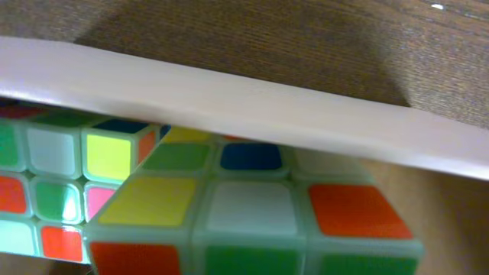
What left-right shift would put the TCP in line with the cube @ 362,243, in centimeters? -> Close to 2.5 cm to the right.
